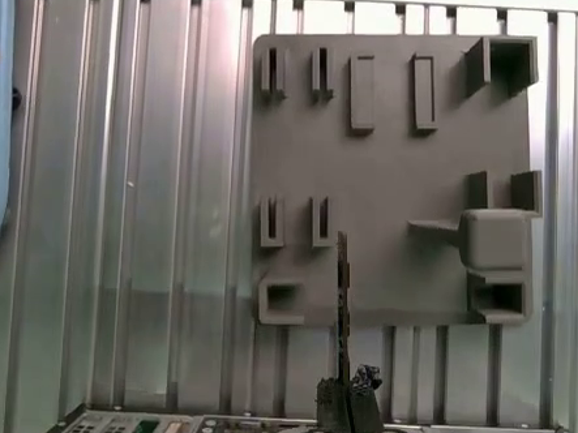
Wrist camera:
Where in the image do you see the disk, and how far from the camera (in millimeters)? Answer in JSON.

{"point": null, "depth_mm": null}

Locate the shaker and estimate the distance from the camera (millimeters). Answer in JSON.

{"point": null, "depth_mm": null}

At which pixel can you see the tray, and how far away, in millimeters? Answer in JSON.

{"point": [393, 204], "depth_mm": 380}

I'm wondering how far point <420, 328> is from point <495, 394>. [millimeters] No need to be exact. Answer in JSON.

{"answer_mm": 74}

